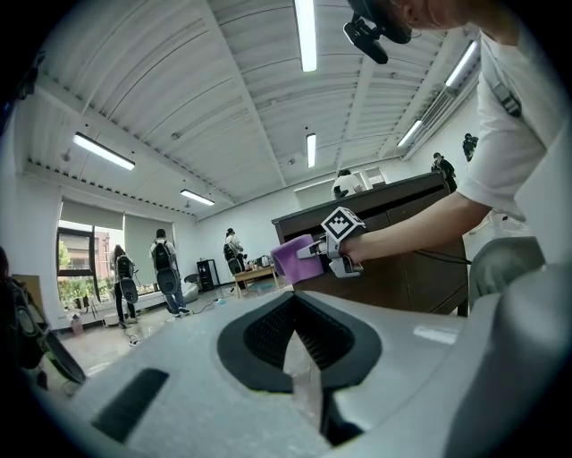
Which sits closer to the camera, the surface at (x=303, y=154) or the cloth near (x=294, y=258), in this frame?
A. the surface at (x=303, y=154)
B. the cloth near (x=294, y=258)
B.
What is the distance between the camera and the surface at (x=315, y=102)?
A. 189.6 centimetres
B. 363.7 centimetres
A.
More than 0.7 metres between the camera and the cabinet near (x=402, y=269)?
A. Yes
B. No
B.
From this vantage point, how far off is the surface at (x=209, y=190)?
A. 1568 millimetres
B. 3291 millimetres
B.
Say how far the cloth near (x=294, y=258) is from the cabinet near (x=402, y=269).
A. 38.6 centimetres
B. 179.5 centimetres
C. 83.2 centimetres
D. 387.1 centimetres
A.
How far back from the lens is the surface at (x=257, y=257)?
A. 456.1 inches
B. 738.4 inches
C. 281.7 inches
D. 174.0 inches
D.
